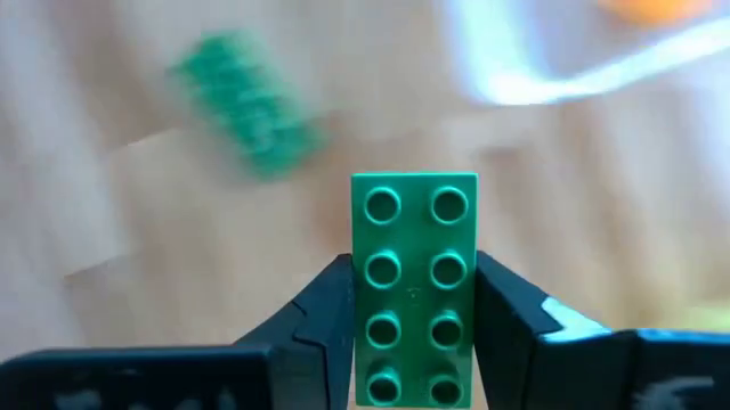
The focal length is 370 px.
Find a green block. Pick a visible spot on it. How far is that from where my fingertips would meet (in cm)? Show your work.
Where the fingertips would meet: pixel (408, 268), depth ~ 10.9 cm
Green block: pixel (236, 89), depth ~ 17.8 cm
Forward = object depth - fingertip depth = 17.8 - 10.9 = 6.9 cm
Right of the fingertips ~ -7.6 cm
Down from the fingertips ~ -7.5 cm
Distance = sqrt(forward**2 + right**2 + down**2) = sqrt(6.9**2 + (-7.6)**2 + (-7.5)**2) = 12.7 cm
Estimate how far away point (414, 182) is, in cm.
9.3
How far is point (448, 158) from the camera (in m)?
0.185
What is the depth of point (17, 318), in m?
0.183
